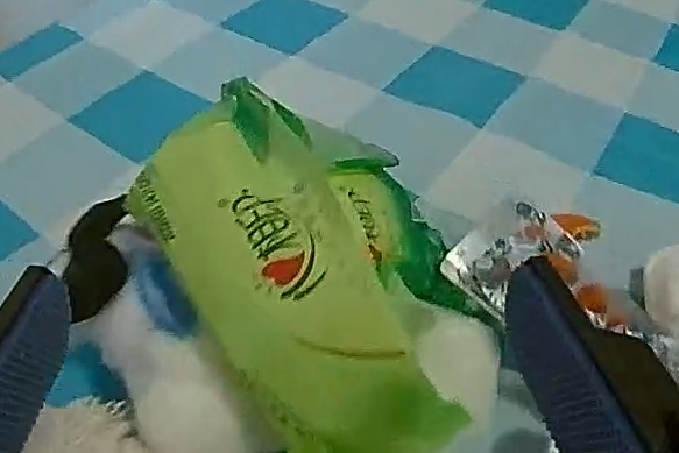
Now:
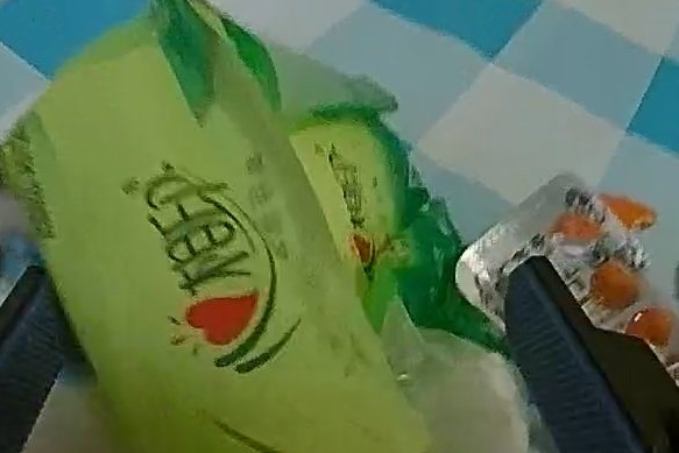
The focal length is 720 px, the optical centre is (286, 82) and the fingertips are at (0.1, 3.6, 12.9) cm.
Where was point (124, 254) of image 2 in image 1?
[220, 241]
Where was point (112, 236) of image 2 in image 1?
[212, 232]
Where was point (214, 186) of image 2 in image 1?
[275, 200]
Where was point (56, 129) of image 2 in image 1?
[168, 174]
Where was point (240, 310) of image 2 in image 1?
[294, 265]
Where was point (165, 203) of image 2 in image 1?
[245, 210]
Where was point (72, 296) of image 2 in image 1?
[185, 269]
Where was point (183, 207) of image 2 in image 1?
[256, 212]
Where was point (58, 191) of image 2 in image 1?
[174, 209]
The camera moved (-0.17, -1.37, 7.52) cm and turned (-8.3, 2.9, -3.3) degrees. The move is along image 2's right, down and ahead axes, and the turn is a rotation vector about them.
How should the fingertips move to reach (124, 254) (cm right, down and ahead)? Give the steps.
Match in image 1: (220, 241)
Lens distortion: small
Without the rotation = (220, 241) rotated by (8.3, -2.9, 3.3) degrees = (179, 130)
Parallax in y = 130 - 254 = -124 px
Pixels from centre = 130 - 82 = 48 px
Depth = (focal length * move down - pixels from centre * move ahead) / parallax = (720 * (-1.37) - 48 * 7.52) / (-124) = (-986.4 - 360.96) / (-124) = -1347.36 / (-124) = 10.9 cm
Right of the camera: about -2.6 cm
Down from the camera: about 2.7 cm
Offset = (right, down, depth) - fingertips = (-2.6, 2.7, 10.9) - (0.1, 3.6, 12.9) = (-2.7, -0.9, -2.0) cm
Between the fingers? maybe
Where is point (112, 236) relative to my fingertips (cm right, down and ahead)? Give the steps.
Match in image 1: (212, 232)
Lens distortion: small
Without the rotation = (212, 232) rotated by (8.3, -2.9, 3.3) degrees = (171, 121)
Parallax in y = 121 - 236 = -115 px
Pixels from centre = 121 - 82 = 39 px
Depth = (focal length * move down - pixels from centre * move ahead) / parallax = (720 * (-1.37) - 39 * 7.52) / (-115) = (-986.4 - 293.28) / (-115) = -1279.68 / (-115) = 11.1 cm
Right of the camera: about -2.8 cm
Down from the camera: about 2.5 cm
Offset = (right, down, depth) - fingertips = (-2.8, 2.5, 11.1) - (0.1, 3.6, 12.9) = (-2.9, -1.1, -1.8) cm
Between the fingers? maybe
